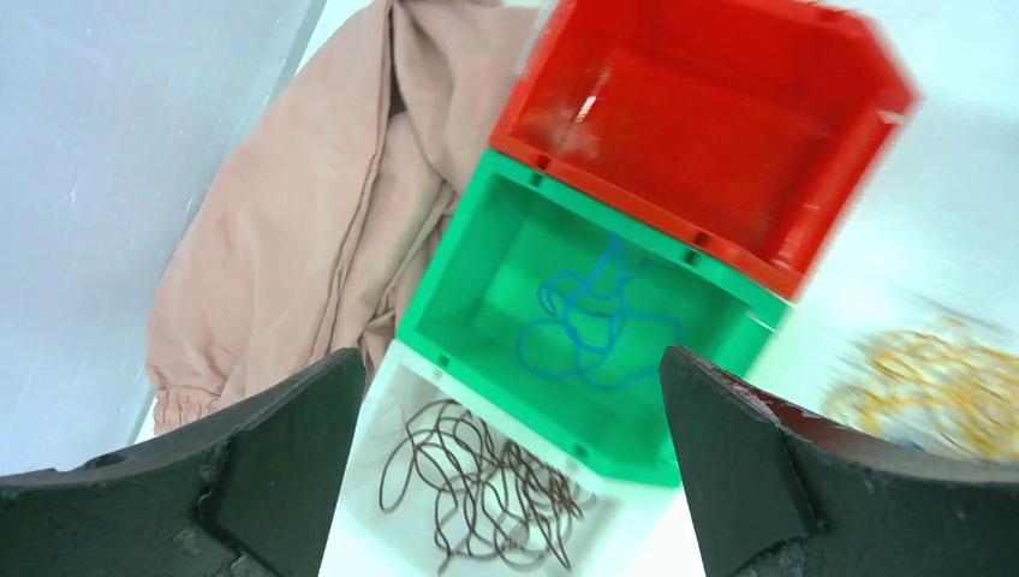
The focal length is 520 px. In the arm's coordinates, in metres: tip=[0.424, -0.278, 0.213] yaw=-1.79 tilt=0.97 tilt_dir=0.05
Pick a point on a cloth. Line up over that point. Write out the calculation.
Cloth: at (298, 263)
Going straight down, the gripper lands at: (626, 329)
Error right in the image ≈ -0.205 m
Error up in the image ≈ 0.045 m
Image right, in the arm's axes = (cos(yaw), sin(yaw)) = (cos(-1.79), sin(-1.79)) = (-0.217, -0.976)
Image up, in the arm's axes = (-sin(yaw), cos(yaw)) = (0.976, -0.217)
Move = error right * image right + error up * image up = -0.205 * (-0.217, -0.976) + 0.045 * (0.976, -0.217) = (0.088, 0.190) m
Goal = tip + move = (0.424, -0.278) + (0.088, 0.190) = (0.512, -0.088) m
Length of the move = sqrt(0.088^2 + 0.190^2) = 0.209 m
Lined up before the move (within 0.02 m)? 0.209 >= 0.02, so no
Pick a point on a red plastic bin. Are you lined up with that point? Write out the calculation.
Red plastic bin: at (713, 111)
Going straight down, the gripper lands at: (626, 329)
Error right in the image ≈ 0.055 m
Error up in the image ≈ 0.133 m
Image right, in the arm's axes = (cos(yaw), sin(yaw)) = (cos(-1.79), sin(-1.79)) = (-0.217, -0.976)
Image up, in the arm's axes = (-sin(yaw), cos(yaw)) = (0.976, -0.217)
Move = error right * image right + error up * image up = 0.055 * (-0.217, -0.976) + 0.133 * (0.976, -0.217) = (0.118, -0.083) m
Goal = tip + move = (0.424, -0.278) + (0.118, -0.083) = (0.542, -0.361) m
Length of the move = sqrt(0.118^2 + (-0.083)^2) = 0.144 m
Lined up (within 0.02 m)? 0.144 >= 0.02, so no
